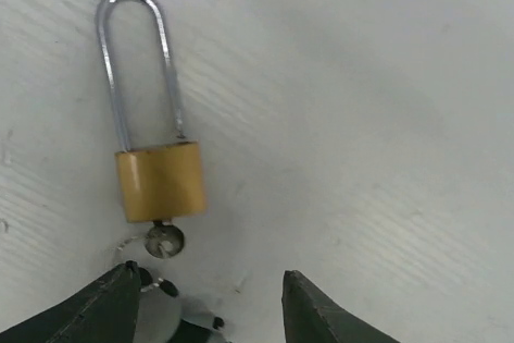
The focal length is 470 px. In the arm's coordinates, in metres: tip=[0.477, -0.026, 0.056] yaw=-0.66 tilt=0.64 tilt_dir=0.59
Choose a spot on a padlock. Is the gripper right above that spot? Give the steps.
Padlock: at (161, 180)
Going straight down, the gripper lands at: (187, 234)
Offset right in the picture ≈ -0.011 m
Offset up in the picture ≈ 0.026 m
Picture right, in the arm's axes = (cos(yaw), sin(yaw)) = (cos(-0.66), sin(-0.66)) = (0.790, -0.613)
Picture up, in the arm's axes = (-sin(yaw), cos(yaw)) = (0.613, 0.790)
Move = offset right × picture right + offset up × picture up = -0.011 × (0.790, -0.613) + 0.026 × (0.613, 0.790) = (0.007, 0.027) m
Target = tip + move = (0.477, -0.026) + (0.007, 0.027) = (0.484, 0.001) m
Distance to move = √(0.007² + 0.027²) = 0.028 m
Lined up (within 0.02 m)? 0.028 ≥ 0.02, so no
